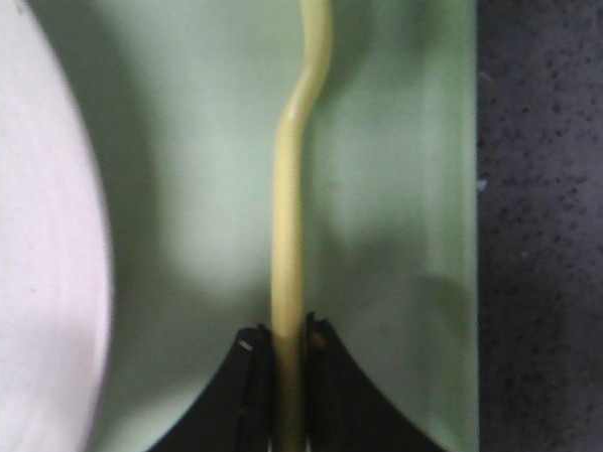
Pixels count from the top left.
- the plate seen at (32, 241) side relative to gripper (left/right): left
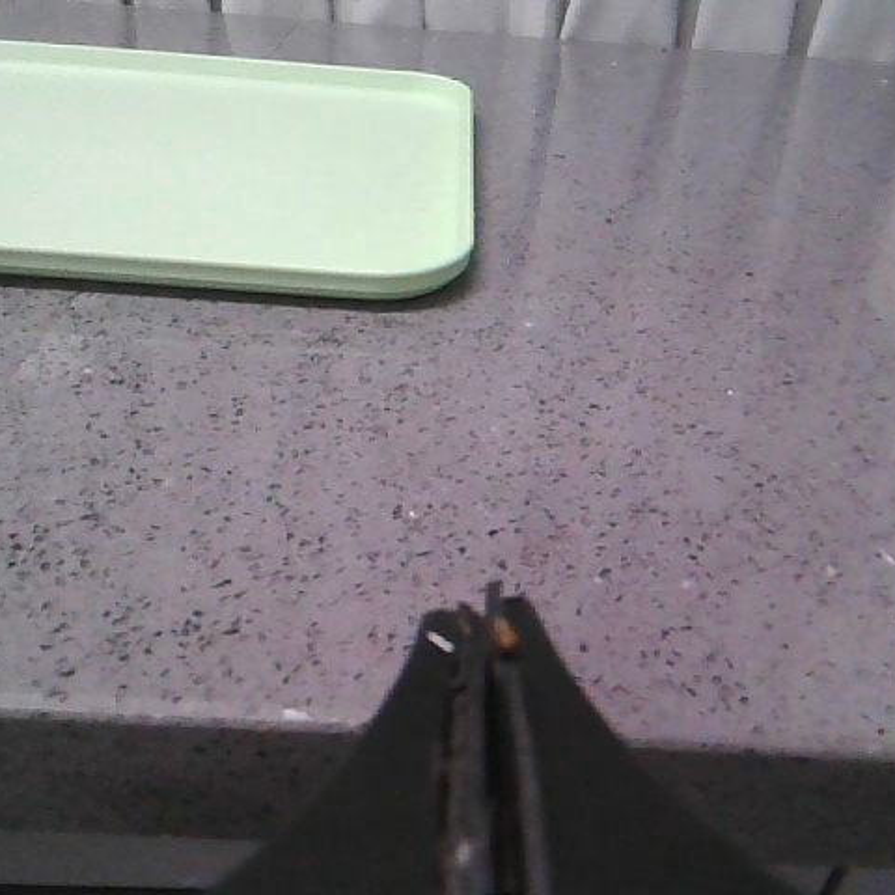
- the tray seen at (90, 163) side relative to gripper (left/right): left
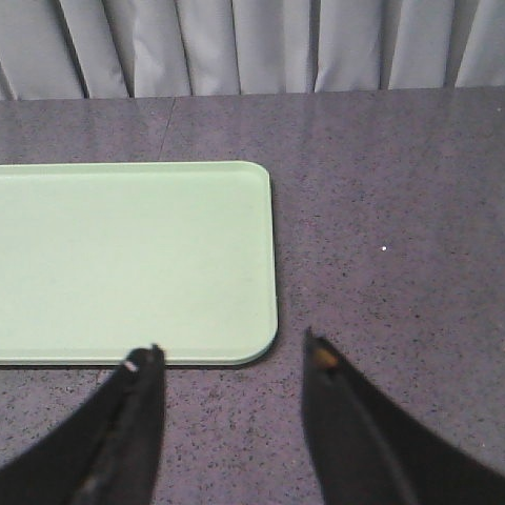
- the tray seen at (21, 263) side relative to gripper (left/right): left
